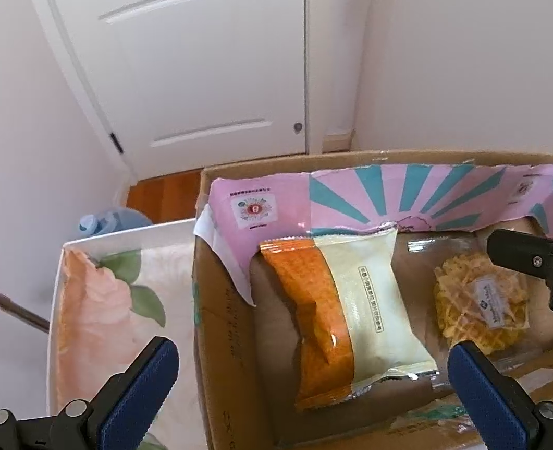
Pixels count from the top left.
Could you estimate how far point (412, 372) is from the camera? 19.3 cm
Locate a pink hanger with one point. no pink hanger in view
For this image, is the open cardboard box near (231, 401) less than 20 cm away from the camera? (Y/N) Y
